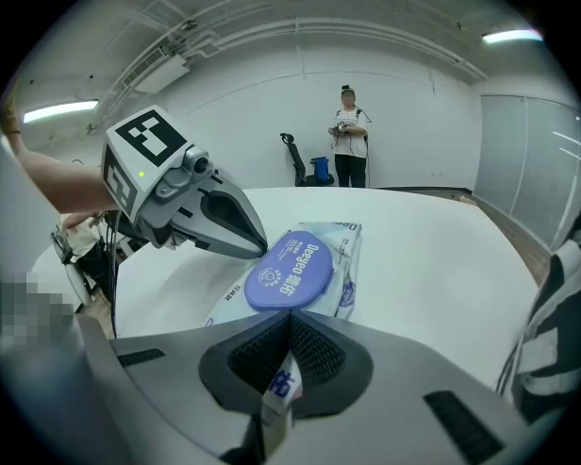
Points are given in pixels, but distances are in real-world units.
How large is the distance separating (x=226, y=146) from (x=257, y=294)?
287.9cm

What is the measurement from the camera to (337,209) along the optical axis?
0.30 meters

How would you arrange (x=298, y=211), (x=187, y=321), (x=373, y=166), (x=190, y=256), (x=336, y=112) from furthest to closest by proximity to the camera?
(x=373, y=166) > (x=336, y=112) > (x=298, y=211) > (x=190, y=256) > (x=187, y=321)

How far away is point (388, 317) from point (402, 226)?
0.17m

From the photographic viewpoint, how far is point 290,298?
115mm

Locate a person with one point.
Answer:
(348,135)

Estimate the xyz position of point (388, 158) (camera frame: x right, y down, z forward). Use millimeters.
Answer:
(1848, -1422, 2230)

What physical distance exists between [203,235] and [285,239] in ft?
0.31

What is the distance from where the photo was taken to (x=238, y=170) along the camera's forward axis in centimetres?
245.3

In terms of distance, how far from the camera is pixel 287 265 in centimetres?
14.5

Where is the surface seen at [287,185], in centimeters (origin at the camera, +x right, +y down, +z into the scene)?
(-6.3, -88.9, 260.5)

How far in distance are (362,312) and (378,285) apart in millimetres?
38

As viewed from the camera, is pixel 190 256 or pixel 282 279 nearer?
pixel 282 279

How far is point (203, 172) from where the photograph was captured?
134 mm

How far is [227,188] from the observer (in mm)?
165

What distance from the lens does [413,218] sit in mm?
222

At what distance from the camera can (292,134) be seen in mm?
2148

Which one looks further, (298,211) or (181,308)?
(298,211)
